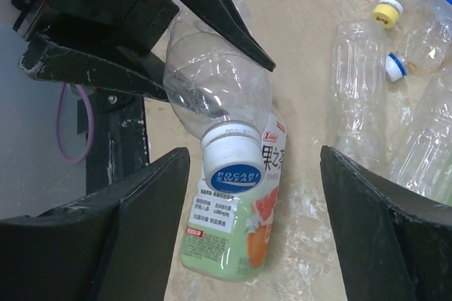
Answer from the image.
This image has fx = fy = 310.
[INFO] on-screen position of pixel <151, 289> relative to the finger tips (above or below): below
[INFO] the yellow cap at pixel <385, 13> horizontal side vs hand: right
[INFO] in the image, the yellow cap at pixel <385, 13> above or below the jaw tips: above
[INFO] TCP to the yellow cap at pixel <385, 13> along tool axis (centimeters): 23.5
